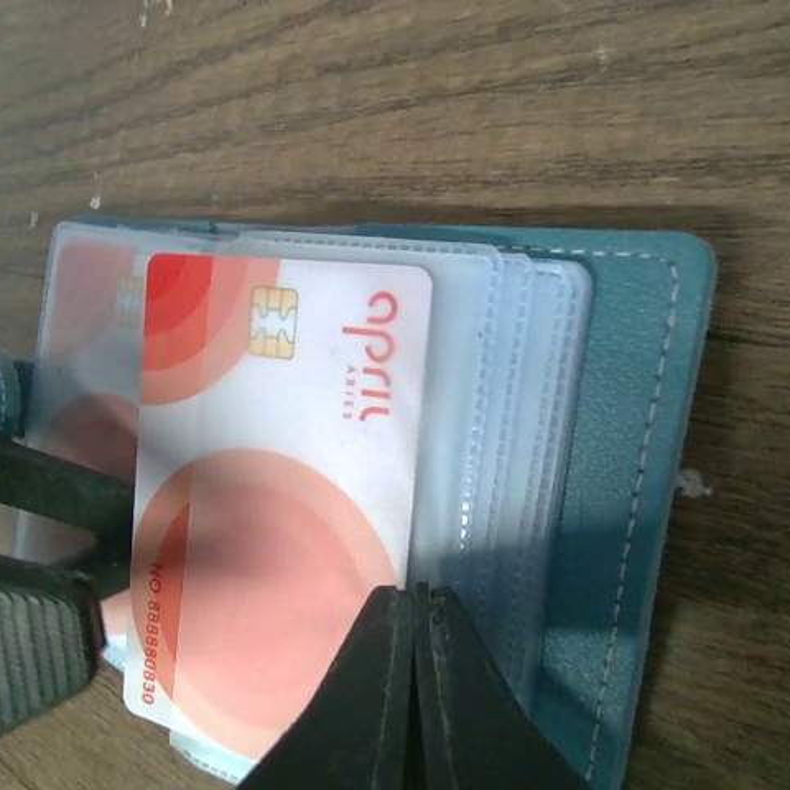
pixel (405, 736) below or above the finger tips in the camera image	below
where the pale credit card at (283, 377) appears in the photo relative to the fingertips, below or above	above
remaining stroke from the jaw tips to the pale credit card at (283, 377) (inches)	0.9
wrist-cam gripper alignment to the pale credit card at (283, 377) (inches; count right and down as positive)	(-0.8, -1.2)
